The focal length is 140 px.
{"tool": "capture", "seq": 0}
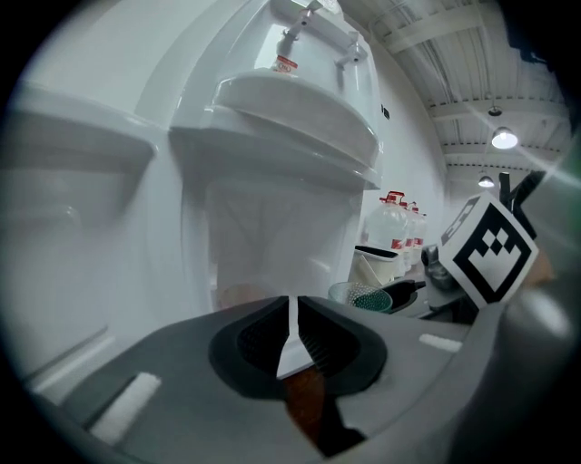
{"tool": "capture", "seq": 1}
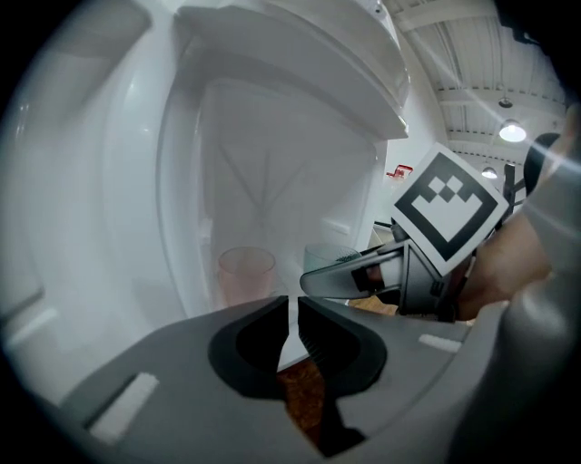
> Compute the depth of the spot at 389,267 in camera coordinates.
About 8.7 centimeters.
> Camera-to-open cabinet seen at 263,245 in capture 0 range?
About 34.6 centimeters.
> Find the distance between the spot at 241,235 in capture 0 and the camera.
About 31.3 centimeters.
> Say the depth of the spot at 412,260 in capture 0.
About 91.5 centimeters.
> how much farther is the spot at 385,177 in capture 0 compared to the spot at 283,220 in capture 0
About 61.2 centimeters.
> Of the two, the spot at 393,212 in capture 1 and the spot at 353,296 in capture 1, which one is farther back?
The spot at 353,296 in capture 1.
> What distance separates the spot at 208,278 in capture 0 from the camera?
About 15.7 centimeters.
